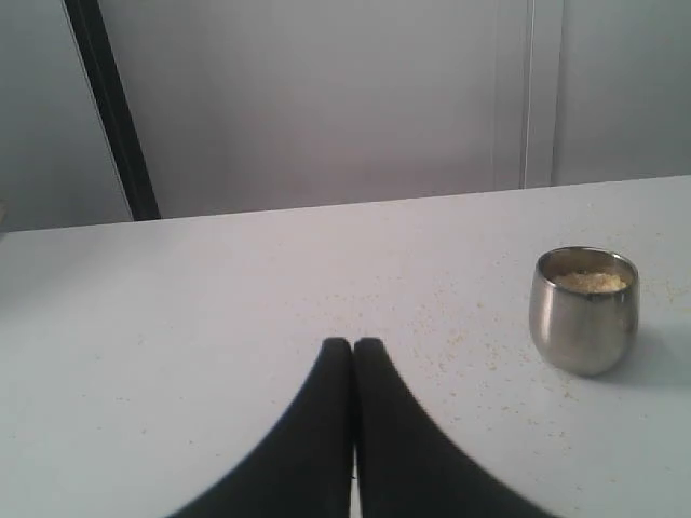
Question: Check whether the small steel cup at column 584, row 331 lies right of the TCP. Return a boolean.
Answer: True

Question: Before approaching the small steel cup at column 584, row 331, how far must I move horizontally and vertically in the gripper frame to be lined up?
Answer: Right by 16.1 centimeters and down by 11.7 centimeters.

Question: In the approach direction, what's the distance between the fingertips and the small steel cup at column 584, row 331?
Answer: 21.6 centimeters.

